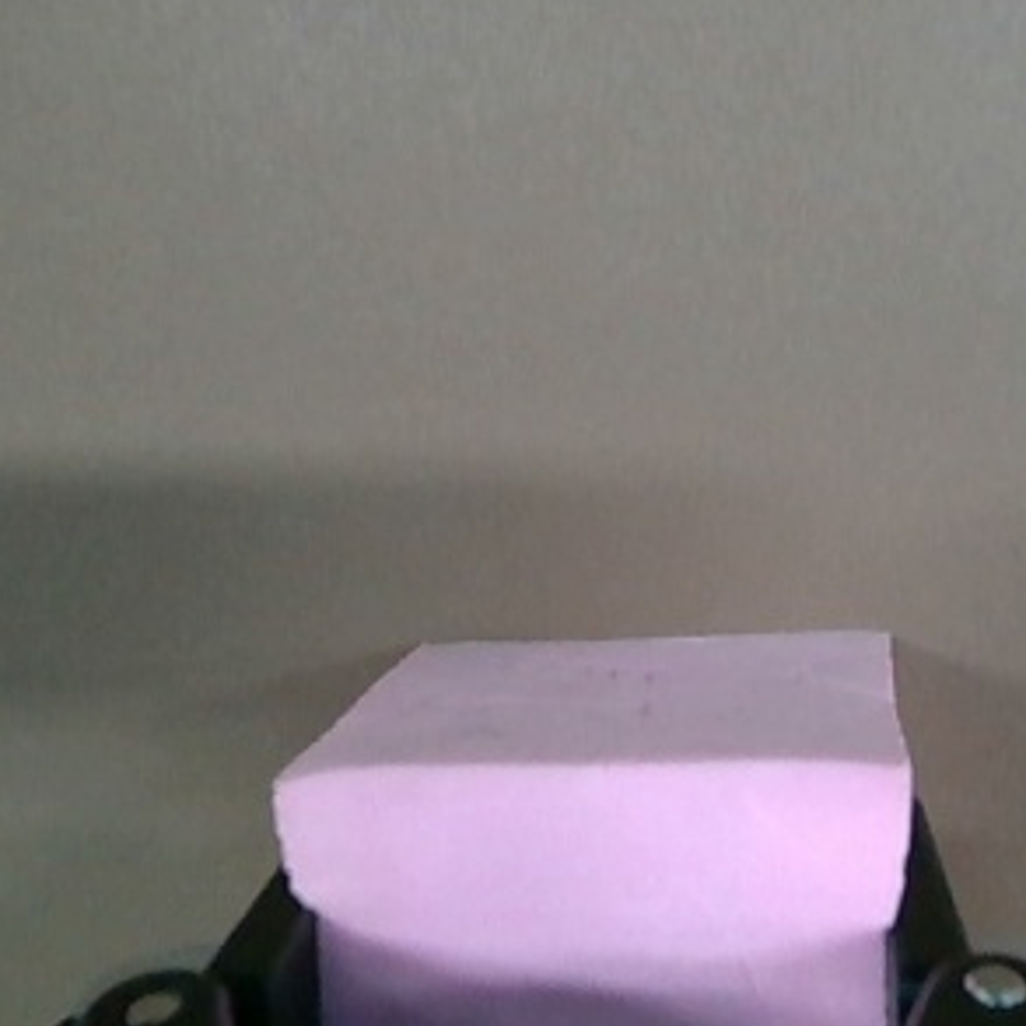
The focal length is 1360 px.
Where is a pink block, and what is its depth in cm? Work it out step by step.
Pixel: (597, 873)
Edge pixels: (320, 915), (891, 915)
Apparent size = 891 - 320 = 571 px
True size: about 5.2 cm
Depth = focal length * true size / apparent size = 1360 * 5.2 / 571 = 12.4 cm
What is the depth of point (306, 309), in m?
0.19
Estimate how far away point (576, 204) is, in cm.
18.4
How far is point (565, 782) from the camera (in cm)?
12.0
